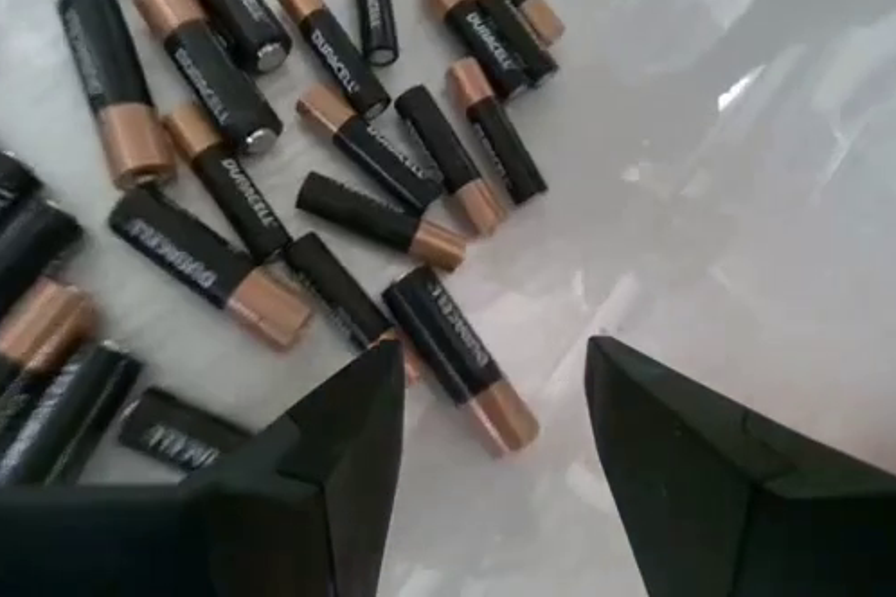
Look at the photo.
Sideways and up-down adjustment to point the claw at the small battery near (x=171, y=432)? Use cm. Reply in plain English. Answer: Adjust 6.4 cm left and 1.7 cm down.
